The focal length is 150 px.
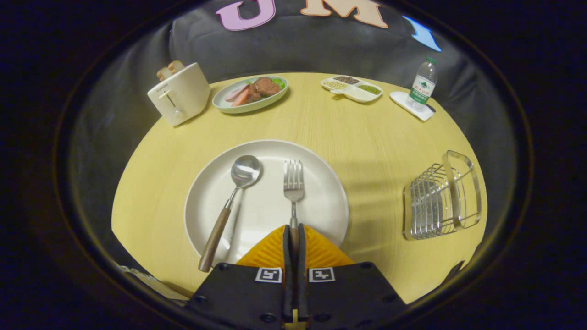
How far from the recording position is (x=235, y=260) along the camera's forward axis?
157mm

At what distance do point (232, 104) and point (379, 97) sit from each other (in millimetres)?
411

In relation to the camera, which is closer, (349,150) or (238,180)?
(238,180)

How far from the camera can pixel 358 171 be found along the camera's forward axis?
0.225m

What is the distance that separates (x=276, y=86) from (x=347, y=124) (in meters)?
0.230

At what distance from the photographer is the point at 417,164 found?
22.0cm

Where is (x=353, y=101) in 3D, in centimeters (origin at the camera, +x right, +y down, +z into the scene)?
(14.8, -20.4, 32.9)

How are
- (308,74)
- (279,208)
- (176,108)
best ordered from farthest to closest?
(308,74), (176,108), (279,208)

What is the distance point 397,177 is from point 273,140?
219 mm

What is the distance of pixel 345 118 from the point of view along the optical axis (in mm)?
292

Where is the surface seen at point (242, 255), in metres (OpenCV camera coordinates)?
(-0.072, 0.131, 0.164)

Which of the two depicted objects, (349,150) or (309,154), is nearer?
(309,154)

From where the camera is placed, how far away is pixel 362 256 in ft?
0.510

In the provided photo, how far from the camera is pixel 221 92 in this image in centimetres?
35.8

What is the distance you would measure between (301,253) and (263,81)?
18.09 inches

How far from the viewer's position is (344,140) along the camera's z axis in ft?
0.851

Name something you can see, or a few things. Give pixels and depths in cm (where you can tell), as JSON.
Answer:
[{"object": "wire cutlery holder", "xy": [440, 197]}, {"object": "cream toaster", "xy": [179, 93]}, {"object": "water bottle", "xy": [422, 85]}, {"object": "spoon", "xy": [231, 202], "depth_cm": 19.0}, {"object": "fork", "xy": [294, 183], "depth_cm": 20.2}, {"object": "white round plate", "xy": [320, 202], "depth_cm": 19.5}]

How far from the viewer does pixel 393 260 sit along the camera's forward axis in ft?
0.469
